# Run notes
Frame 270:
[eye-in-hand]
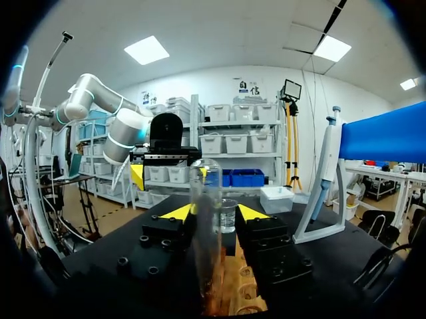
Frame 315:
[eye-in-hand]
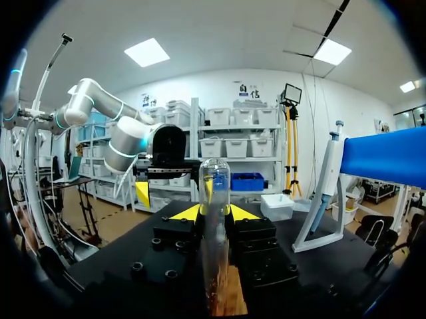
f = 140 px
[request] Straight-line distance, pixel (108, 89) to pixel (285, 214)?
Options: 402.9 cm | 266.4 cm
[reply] 402.9 cm
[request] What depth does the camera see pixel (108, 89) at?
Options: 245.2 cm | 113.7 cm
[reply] 245.2 cm
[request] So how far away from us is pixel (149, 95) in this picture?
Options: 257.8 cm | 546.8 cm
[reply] 257.8 cm
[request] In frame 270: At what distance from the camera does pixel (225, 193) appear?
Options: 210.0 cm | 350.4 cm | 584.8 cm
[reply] 210.0 cm
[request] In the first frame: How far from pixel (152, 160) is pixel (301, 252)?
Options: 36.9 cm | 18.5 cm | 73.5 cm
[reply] 36.9 cm
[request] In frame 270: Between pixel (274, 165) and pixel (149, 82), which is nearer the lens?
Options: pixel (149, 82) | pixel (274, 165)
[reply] pixel (274, 165)
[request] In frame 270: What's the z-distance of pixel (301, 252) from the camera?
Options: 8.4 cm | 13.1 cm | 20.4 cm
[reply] 20.4 cm
